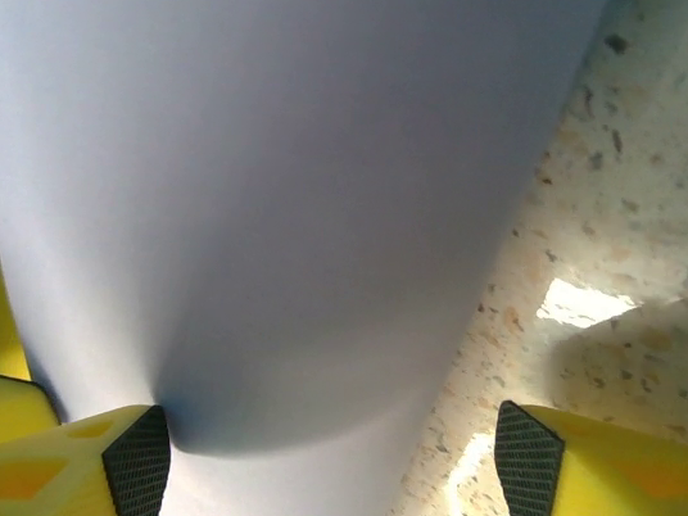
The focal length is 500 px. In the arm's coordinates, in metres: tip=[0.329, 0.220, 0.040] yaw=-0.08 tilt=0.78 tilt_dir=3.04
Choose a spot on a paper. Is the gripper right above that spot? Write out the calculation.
Paper: at (272, 161)
Spot straight below the gripper: (412, 365)
Gap right in the image ~ -0.023 m
Gap up in the image ~ 0.045 m
Image right, in the arm's axes = (cos(yaw), sin(yaw)) = (cos(-0.08), sin(-0.08)) = (0.997, -0.080)
Image up, in the arm's axes = (-sin(yaw), cos(yaw)) = (0.080, 0.997)
Move = gap right * image right + gap up * image up = -0.023 * (0.997, -0.080) + 0.045 * (0.080, 0.997) = (-0.019, 0.047) m
Goal = tip + move = (0.329, 0.220) + (-0.019, 0.047) = (0.310, 0.267) m
Length of the move = sqrt((-0.019)**2 + 0.047**2) = 0.051 m
Lined up (within 0.02 m)? 0.051 >= 0.02, so no
